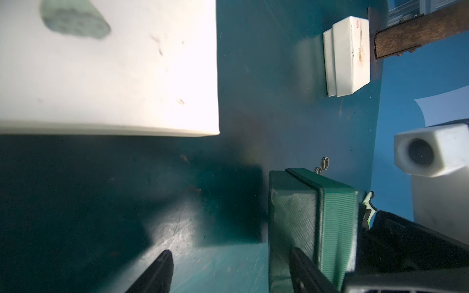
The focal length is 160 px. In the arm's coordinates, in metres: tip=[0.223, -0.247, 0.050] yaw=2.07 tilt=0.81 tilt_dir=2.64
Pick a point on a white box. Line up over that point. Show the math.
White box: pixel (350, 31)
Where the gripper would land: (198, 222)
Offset right in the picture ~ 0.191 m
Offset up in the picture ~ 0.186 m
Picture right, in the arm's axes = (cos(yaw), sin(yaw)) = (cos(2.07), sin(2.07)) = (-0.479, 0.878)
Picture up, in the arm's axes = (-sin(yaw), cos(yaw)) = (-0.878, -0.479)
Move = offset right * picture right + offset up * picture up = 0.191 * (-0.479, 0.878) + 0.186 * (-0.878, -0.479) = (-0.255, 0.079) m
Target = tip + move = (0.223, -0.247) + (-0.255, 0.079) = (-0.032, -0.168) m
Length of the move = sqrt((-0.255)**2 + 0.079**2) = 0.267 m
Lined up before moving (within 0.02 m)? 0.267 >= 0.02, so no
